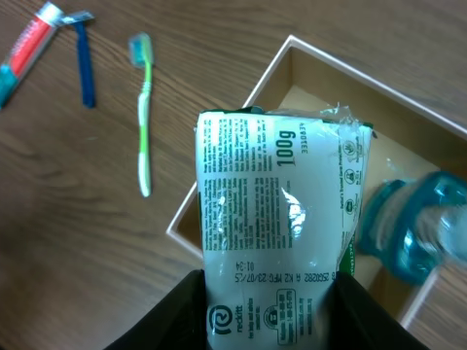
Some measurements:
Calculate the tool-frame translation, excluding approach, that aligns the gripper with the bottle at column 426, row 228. 9.1 centimetres to the right, 3.3 centimetres down.
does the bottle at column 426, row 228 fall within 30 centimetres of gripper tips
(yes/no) Yes.
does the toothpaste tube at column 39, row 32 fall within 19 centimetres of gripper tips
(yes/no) No.
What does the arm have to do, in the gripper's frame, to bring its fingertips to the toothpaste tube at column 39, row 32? 27.1 centimetres to the left, 7.0 centimetres up, 33.2 centimetres forward.
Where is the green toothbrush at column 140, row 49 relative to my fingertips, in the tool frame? 14.9 centimetres to the left, 5.2 centimetres up, 32.0 centimetres forward.
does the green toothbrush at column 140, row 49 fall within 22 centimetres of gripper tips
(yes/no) No.
